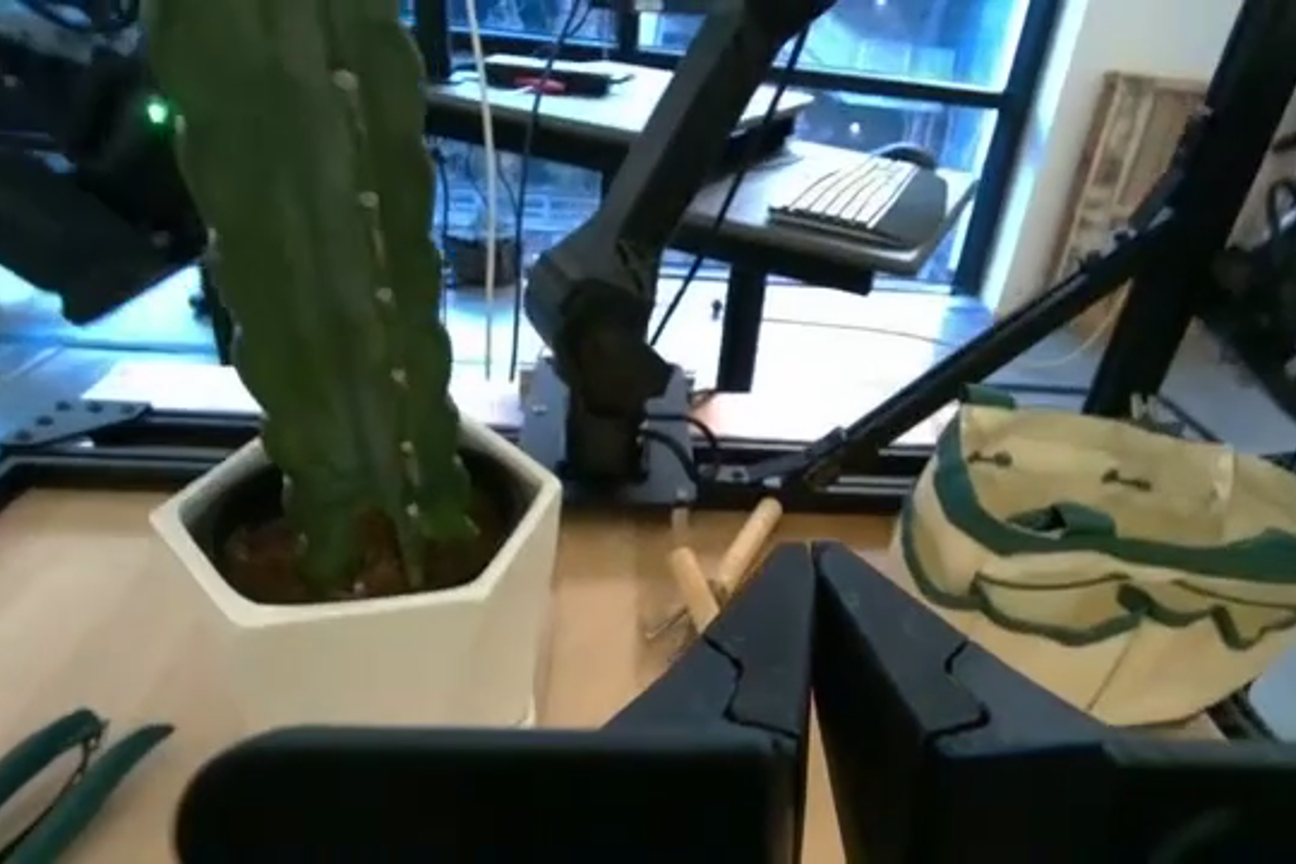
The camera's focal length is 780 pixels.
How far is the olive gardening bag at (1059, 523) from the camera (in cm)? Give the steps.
Physical span ≈ 18.9 cm
Endpoints: (934, 456), (1288, 645)
Span in the image = √((1288 − 934)² + (645 − 456)²) = 401 px
Distance from the camera = focal length × physical span ÷ span in the image = 780 × 18.9 ÷ 401 = 36.8 cm
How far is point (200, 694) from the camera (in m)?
0.375
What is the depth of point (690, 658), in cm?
7.0
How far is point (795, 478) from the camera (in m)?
0.549
